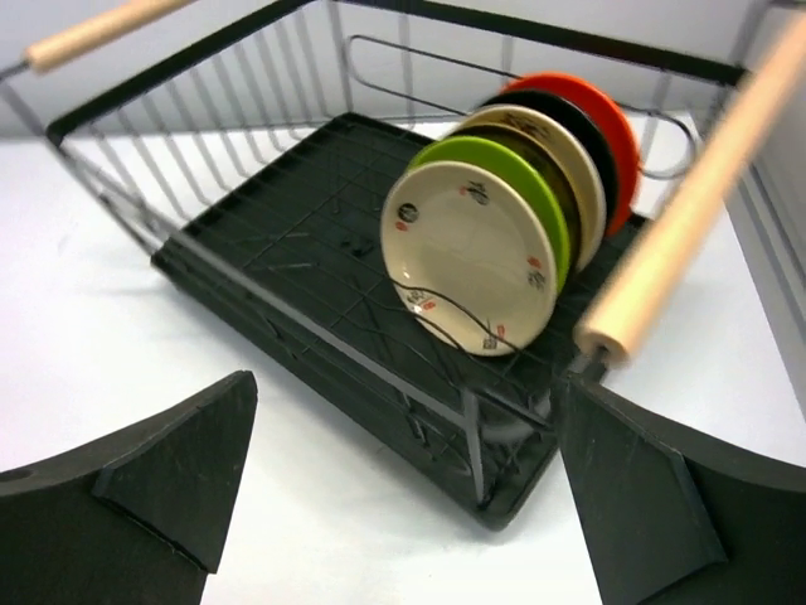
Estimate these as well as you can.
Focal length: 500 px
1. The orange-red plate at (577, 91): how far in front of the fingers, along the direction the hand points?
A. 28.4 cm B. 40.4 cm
A
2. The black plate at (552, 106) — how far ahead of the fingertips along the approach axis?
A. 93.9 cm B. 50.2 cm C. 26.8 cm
C
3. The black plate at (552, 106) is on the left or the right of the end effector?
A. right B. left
A
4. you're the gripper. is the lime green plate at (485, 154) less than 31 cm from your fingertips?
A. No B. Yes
B
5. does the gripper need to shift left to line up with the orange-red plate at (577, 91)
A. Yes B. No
B
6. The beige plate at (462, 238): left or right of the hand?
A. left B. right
B
